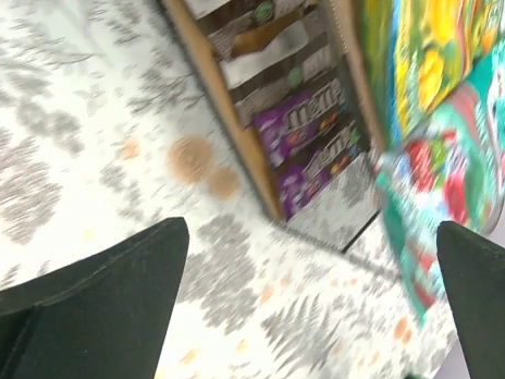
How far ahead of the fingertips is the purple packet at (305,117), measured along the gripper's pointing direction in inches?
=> About 8.1 inches.
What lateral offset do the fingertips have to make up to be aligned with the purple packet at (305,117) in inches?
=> Left 0.3 inches.
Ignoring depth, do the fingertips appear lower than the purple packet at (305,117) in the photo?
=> Yes.
